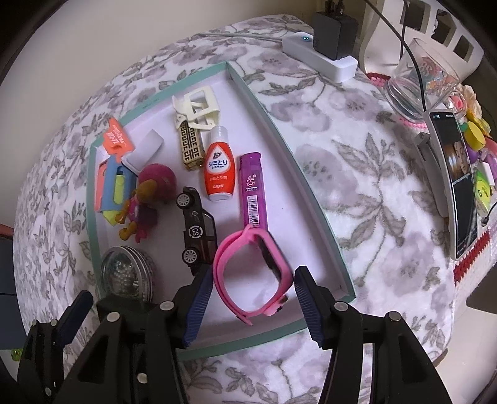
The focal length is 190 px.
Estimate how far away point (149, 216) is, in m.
0.17
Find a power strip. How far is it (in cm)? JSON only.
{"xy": [335, 69], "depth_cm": 16.9}
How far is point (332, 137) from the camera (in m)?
0.17
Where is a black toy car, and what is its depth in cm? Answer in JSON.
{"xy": [198, 230], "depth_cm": 14.0}
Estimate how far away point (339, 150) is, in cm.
16.9
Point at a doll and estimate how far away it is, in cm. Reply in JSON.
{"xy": [149, 195], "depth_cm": 14.6}
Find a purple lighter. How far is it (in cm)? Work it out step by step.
Location: (253, 193)
Opposite edges: (239, 193), (264, 190)
Span in pixels = sqrt((264 - 239)^2 + (193 - 190)^2) = 25 px
True span ≈ 2.1 cm
Depth = focal length * true span / span in pixels = 190 * 2.1 / 25 = 16.0 cm
